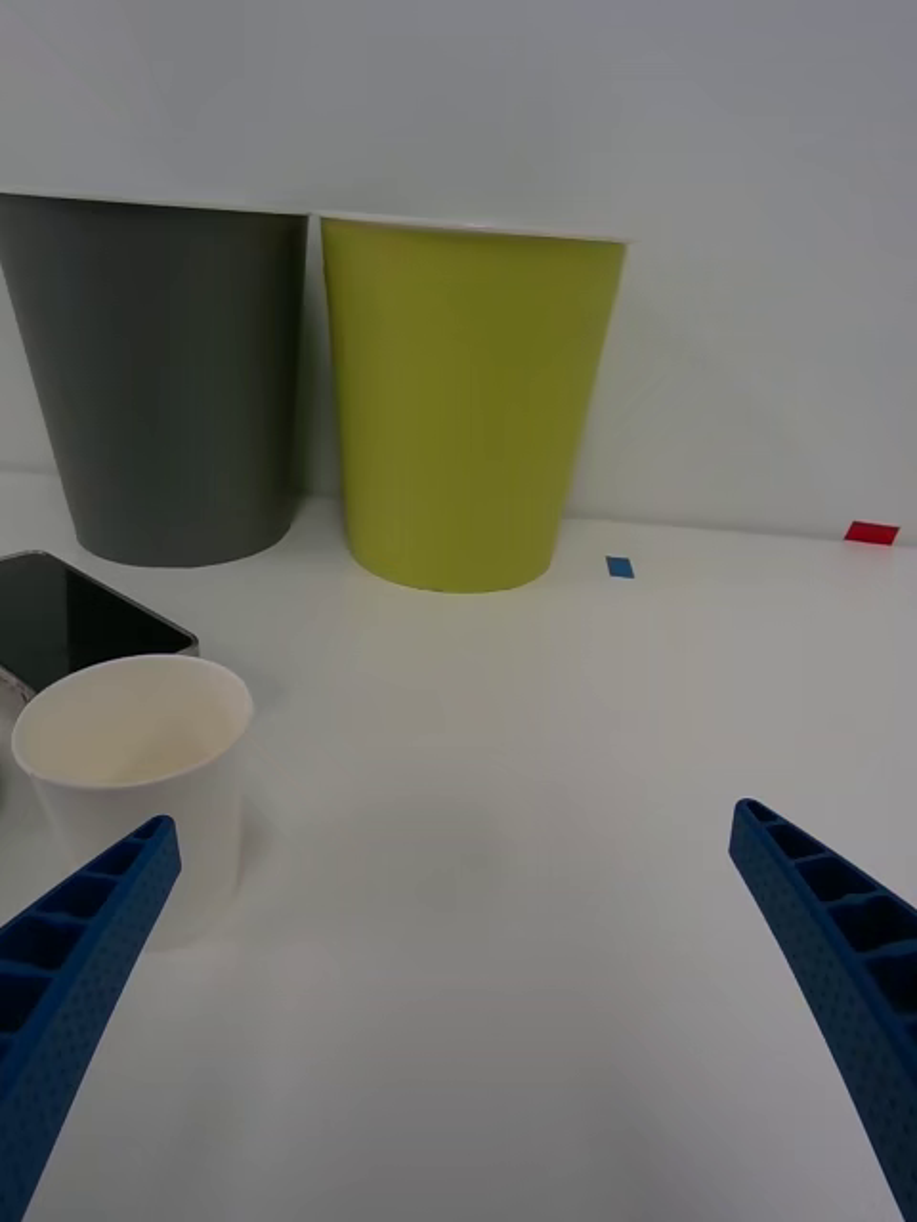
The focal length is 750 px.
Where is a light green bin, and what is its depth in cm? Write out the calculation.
Location: (465, 396)
Endpoints: (443, 590), (473, 233)
Size in the image = √((473 − 443)² + (590 − 233)²) = 358 px
True size ≈ 22.5 cm
Distance from the camera = focal length × true size / size in the image = 750 × 22.5 / 358 = 47.1 cm
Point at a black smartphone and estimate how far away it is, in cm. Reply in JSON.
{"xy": [65, 615], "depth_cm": 38.2}
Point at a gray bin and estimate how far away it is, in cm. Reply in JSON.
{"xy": [161, 377], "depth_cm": 45.3}
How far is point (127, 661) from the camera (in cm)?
26.6
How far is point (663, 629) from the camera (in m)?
0.498
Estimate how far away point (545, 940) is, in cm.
27.5
